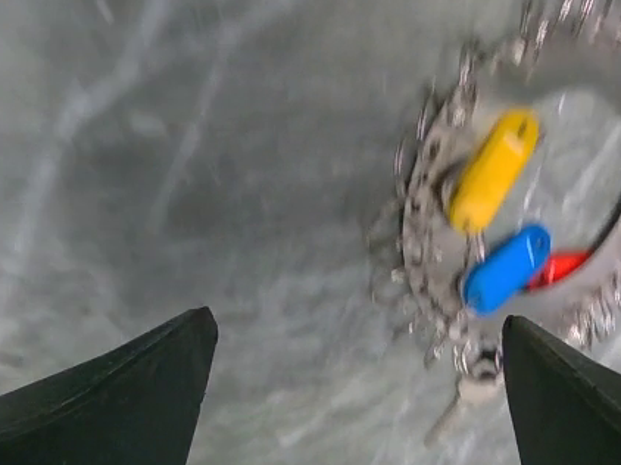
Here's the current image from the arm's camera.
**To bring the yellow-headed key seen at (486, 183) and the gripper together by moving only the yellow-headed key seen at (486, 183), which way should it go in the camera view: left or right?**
left

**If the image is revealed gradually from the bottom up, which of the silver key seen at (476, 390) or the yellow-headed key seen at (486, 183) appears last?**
the yellow-headed key

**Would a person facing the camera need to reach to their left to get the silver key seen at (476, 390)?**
yes

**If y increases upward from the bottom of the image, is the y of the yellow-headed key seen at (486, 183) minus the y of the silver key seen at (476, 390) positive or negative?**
positive

